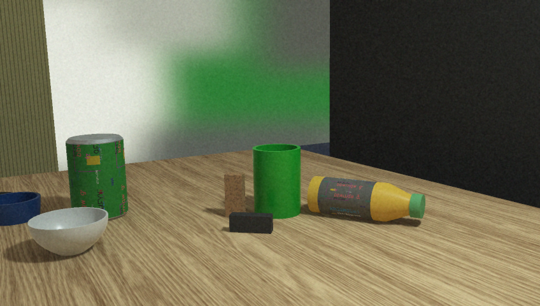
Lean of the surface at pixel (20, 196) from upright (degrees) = 4
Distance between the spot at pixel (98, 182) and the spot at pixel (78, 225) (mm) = 76
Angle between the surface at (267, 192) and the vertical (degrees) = 0
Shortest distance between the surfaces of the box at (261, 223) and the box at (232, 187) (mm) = 46
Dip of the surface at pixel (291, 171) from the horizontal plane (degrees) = 90
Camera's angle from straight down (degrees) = 80
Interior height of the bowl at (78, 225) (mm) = 34
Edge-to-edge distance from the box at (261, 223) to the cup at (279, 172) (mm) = 46
